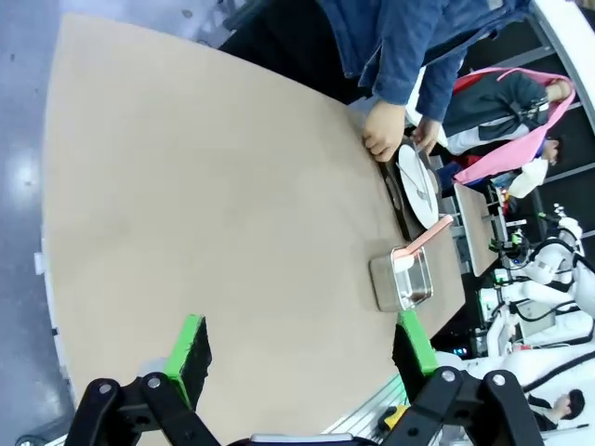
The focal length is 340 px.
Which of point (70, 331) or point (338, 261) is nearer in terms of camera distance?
point (70, 331)

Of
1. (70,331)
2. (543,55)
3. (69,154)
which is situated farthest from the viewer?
(543,55)

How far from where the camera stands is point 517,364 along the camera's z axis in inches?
30.26

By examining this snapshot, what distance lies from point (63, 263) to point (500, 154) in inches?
83.60

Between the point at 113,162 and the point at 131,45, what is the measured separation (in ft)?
0.572

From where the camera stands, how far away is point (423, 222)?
0.893 metres

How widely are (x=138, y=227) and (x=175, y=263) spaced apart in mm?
54

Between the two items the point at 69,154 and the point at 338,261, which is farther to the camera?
the point at 338,261

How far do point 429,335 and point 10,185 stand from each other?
1375mm

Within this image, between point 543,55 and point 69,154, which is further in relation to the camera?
point 543,55

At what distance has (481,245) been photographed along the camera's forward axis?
209.1 cm

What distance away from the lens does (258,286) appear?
0.418 meters

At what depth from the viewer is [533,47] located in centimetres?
367.9

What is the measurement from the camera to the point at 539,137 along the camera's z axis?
1576 mm

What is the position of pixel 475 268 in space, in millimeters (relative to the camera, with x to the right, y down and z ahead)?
(1081, 241, 1841)

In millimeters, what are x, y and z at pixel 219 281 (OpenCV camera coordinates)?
(-88, 60, 377)

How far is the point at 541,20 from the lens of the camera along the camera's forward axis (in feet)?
11.184

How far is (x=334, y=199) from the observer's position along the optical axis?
0.601 meters

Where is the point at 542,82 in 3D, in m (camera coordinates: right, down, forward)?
(1.445, -0.860, 1.476)

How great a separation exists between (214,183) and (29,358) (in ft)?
3.153

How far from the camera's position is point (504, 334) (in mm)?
2153

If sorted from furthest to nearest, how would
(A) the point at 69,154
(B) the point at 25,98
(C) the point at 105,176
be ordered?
1. (B) the point at 25,98
2. (C) the point at 105,176
3. (A) the point at 69,154

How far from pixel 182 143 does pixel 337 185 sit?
31.9 centimetres
